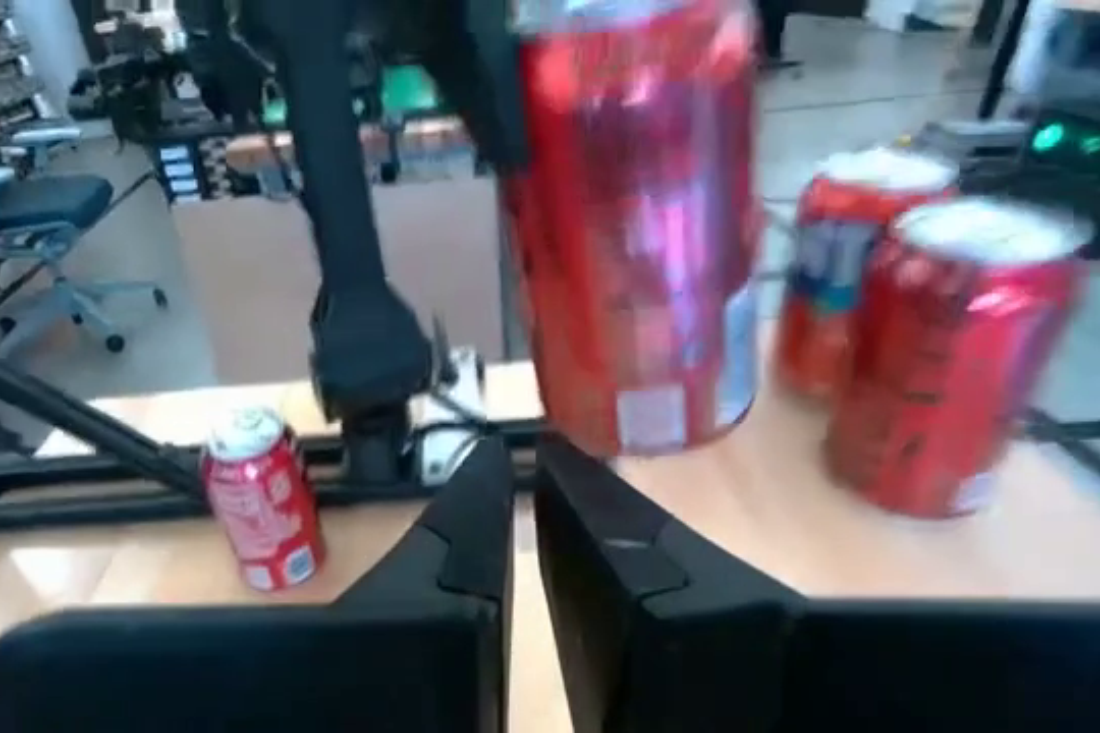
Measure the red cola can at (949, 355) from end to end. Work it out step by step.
Actual size ≈ 13.1 cm
Edges: (900, 512), (999, 200)
Size in pixels = √((999 - 900)² + (512 - 200)²) = 327 px
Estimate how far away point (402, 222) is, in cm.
175.0
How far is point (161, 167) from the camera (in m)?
1.782
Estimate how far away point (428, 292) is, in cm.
184.3
